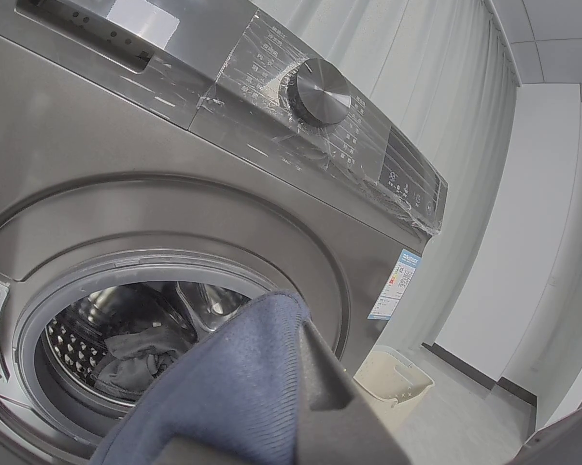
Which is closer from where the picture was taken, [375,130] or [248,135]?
[248,135]

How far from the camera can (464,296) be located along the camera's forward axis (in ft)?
6.915

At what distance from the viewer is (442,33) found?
0.977 metres

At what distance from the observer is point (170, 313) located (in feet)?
1.711

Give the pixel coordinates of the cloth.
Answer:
(238, 391)

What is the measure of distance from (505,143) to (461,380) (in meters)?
2.144

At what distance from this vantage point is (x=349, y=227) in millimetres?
270

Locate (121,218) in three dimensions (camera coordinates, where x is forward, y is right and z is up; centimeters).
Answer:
(16.9, -12.9, 0.6)

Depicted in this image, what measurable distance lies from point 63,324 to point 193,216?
47.8 centimetres

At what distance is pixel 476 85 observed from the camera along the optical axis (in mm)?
1310

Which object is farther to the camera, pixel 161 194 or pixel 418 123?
pixel 418 123

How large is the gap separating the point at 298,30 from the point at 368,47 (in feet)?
1.072

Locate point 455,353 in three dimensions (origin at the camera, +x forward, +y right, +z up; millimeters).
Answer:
(2029, 1496, -1173)

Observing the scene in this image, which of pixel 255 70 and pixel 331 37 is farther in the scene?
pixel 331 37

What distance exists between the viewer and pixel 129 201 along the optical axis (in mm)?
167

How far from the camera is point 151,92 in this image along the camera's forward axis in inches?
5.42

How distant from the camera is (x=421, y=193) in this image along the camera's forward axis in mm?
317

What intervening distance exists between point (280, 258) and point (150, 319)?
0.428 m
